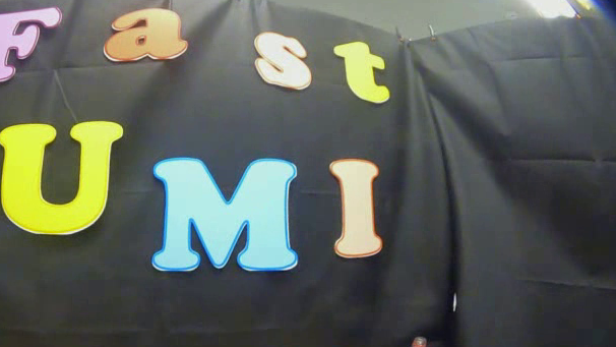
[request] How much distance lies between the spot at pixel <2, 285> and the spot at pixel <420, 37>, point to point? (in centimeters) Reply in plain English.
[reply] The distance from the spot at pixel <2, 285> to the spot at pixel <420, 37> is 169.9cm.
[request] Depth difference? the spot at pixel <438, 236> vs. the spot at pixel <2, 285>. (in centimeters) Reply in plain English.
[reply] The front-to-back separation from the spot at pixel <2, 285> back to the spot at pixel <438, 236> is 46.3cm.
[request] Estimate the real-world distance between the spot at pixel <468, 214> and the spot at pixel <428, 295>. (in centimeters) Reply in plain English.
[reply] Going straight from the spot at pixel <468, 214> to the spot at pixel <428, 295> covers 29.9cm.
